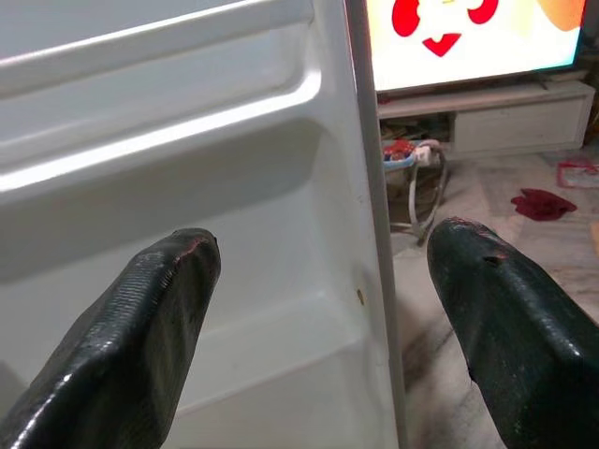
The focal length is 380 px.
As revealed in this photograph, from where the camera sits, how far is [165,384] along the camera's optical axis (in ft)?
0.221

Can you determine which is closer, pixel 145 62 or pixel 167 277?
pixel 167 277

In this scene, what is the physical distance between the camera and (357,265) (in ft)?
0.878

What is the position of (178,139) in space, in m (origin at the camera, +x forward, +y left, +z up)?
(0.211, 0.069, 0.047)

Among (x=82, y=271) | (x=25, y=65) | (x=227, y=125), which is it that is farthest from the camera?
(x=82, y=271)

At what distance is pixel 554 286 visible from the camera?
0.065 metres

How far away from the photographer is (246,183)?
0.870ft

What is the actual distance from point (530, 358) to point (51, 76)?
0.617 feet

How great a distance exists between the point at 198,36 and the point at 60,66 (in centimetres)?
5.7

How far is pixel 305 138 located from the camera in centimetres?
23.9

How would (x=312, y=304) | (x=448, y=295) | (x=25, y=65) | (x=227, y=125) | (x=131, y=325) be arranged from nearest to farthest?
1. (x=131, y=325)
2. (x=448, y=295)
3. (x=25, y=65)
4. (x=227, y=125)
5. (x=312, y=304)

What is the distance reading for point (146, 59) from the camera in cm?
16.4

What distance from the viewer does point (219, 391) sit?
29.4 cm

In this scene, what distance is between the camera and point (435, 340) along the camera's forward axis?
1058 millimetres

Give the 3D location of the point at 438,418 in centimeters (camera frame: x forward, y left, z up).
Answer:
(88.2, -31.4, -44.9)

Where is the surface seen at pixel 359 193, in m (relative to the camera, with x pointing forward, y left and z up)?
(0.227, -0.034, 0.019)

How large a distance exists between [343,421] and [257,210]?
338 millimetres

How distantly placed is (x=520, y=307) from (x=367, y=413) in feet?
1.367

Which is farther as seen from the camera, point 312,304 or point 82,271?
point 312,304

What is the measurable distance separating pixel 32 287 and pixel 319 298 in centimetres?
21.6

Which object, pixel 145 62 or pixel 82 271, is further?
pixel 82 271

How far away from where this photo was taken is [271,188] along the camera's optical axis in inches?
10.80

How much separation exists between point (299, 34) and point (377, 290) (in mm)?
175
